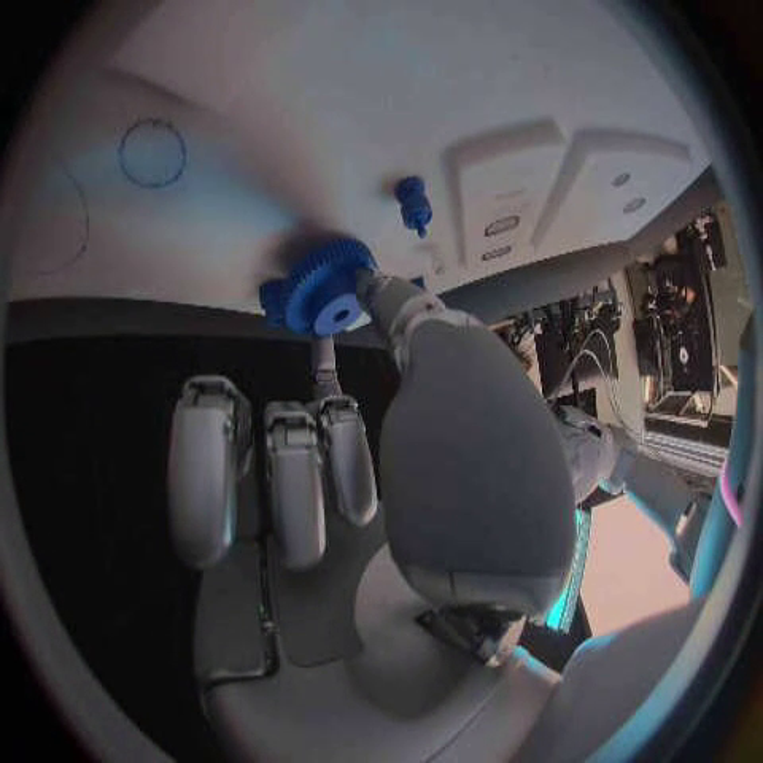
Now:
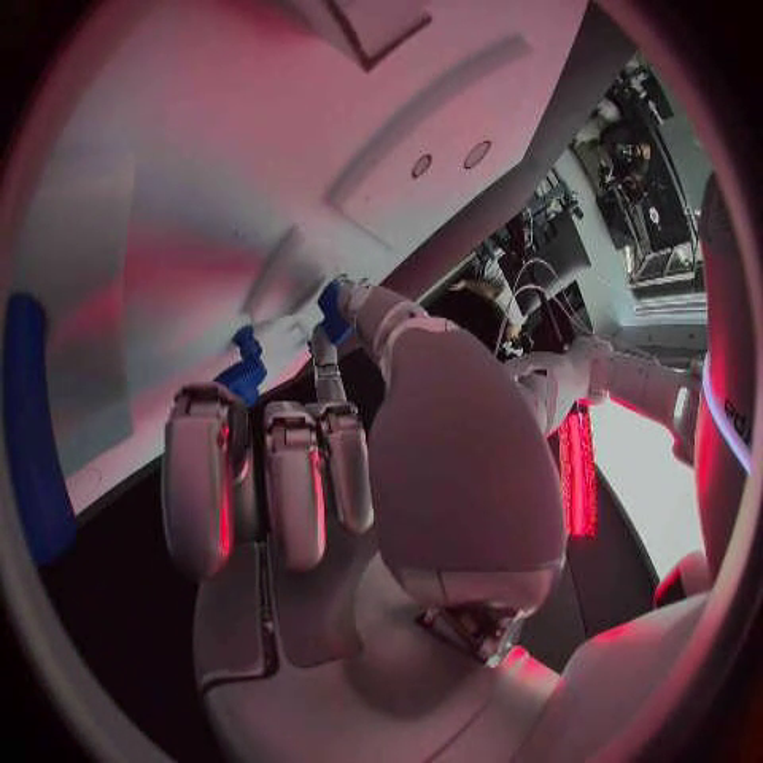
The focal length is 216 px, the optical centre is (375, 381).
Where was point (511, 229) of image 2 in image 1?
[564, 309]
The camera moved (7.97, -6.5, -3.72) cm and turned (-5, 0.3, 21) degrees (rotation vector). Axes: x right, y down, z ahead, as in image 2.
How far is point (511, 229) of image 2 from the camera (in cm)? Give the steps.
Same point in image 1: (564, 309)
Lens distortion: too large to triangulate
Depth by eye ≈ 60.5 cm
